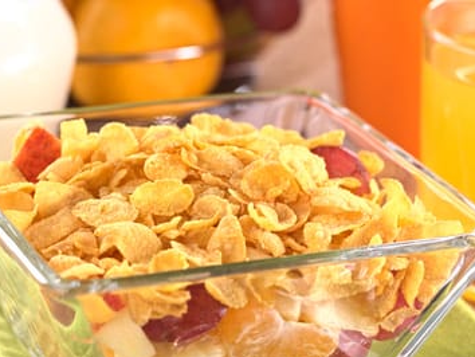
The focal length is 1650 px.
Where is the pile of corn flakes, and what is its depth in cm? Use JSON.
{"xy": [222, 218], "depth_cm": 43.6}
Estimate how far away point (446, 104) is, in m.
0.54
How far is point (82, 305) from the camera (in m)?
0.40
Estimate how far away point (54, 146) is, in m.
0.49
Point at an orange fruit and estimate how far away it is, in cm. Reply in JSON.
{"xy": [271, 345], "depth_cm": 41.8}
